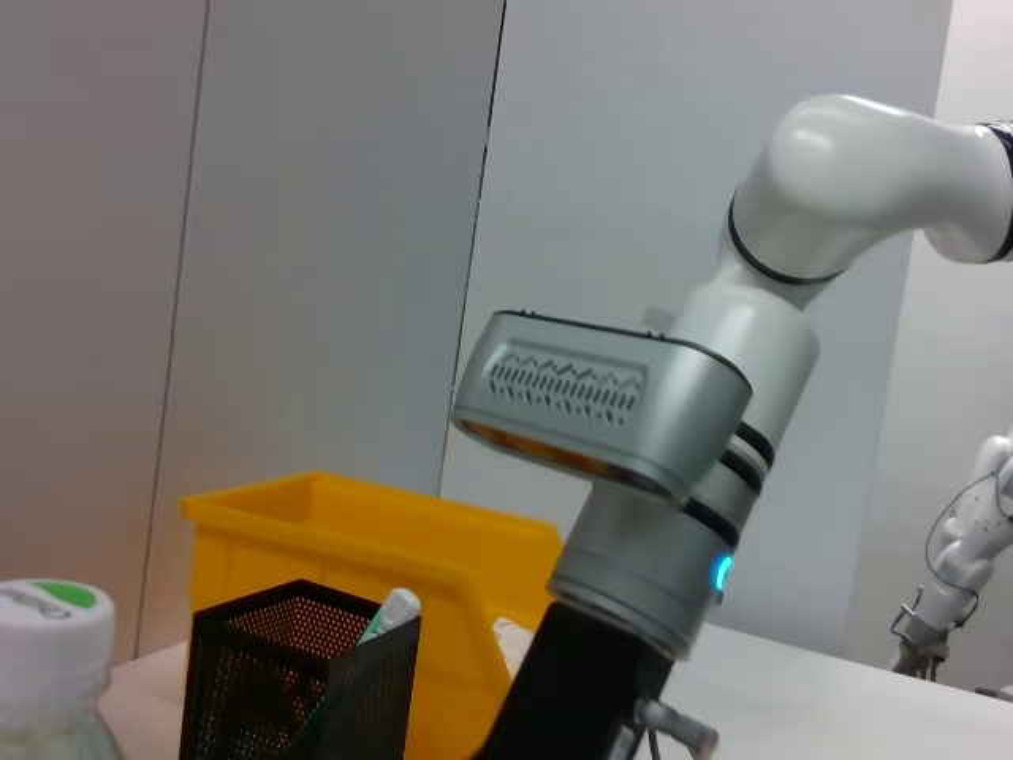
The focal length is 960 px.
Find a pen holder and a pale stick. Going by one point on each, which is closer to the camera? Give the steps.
Pen holder: at (271, 681), depth ≈ 39.0 cm
Pale stick: at (390, 610), depth ≈ 43.4 cm
Comparison: 39.0 < 43.4
Closer to the camera: pen holder
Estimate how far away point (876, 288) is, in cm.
84.1
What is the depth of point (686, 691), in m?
0.69
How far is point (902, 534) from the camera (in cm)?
243.1
